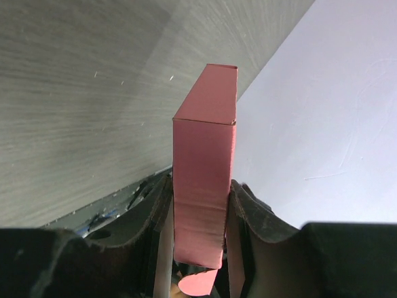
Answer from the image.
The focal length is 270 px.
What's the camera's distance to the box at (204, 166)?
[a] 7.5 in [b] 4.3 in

b

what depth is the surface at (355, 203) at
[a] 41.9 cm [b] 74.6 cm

b

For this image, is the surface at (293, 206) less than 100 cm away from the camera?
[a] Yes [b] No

a

